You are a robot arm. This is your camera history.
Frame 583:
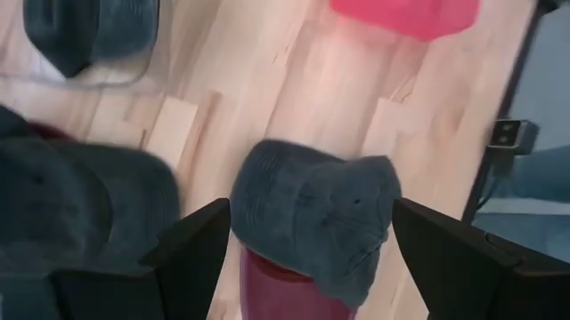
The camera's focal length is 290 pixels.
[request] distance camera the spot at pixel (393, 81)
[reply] 43.0 centimetres
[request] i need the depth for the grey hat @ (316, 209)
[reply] 33.7 centimetres
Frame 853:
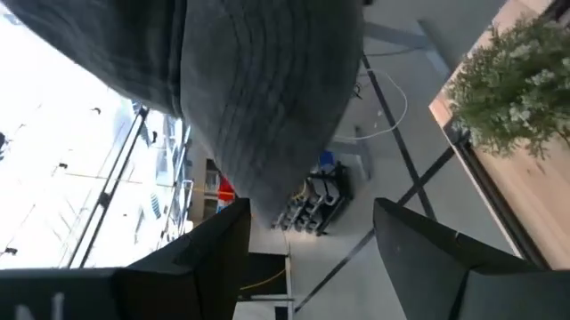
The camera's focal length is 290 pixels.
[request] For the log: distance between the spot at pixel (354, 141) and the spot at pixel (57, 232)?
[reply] 332.0 centimetres
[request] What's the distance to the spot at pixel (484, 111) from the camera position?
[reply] 38.8 centimetres
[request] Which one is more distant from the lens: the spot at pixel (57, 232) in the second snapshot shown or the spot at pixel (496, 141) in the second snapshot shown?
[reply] the spot at pixel (57, 232) in the second snapshot shown
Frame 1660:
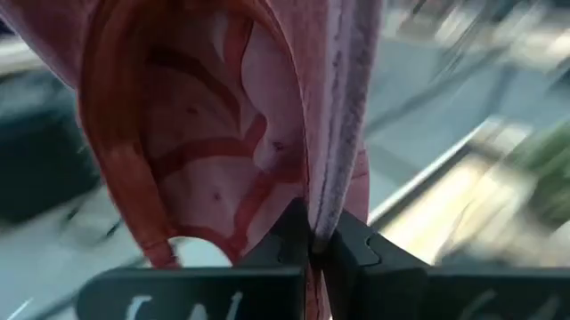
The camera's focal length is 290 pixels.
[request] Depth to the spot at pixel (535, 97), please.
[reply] 248.8 centimetres
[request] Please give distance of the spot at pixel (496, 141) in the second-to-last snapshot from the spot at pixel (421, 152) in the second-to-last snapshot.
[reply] 192.6 centimetres
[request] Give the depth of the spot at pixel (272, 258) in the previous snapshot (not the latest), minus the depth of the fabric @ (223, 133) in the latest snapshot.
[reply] 513.5 centimetres
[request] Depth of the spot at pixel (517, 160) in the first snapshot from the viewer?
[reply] 43.4 centimetres
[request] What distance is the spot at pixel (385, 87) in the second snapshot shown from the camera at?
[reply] 290.9 centimetres
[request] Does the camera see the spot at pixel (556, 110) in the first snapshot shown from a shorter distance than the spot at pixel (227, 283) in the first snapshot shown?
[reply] nope
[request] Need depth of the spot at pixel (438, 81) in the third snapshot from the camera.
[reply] 295.2 centimetres
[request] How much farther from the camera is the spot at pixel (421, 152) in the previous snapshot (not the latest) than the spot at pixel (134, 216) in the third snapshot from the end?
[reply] 186.4 centimetres
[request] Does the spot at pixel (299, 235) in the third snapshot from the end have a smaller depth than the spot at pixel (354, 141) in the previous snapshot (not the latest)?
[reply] yep
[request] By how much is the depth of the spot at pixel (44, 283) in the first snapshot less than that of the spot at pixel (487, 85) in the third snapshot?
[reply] 270.9 centimetres
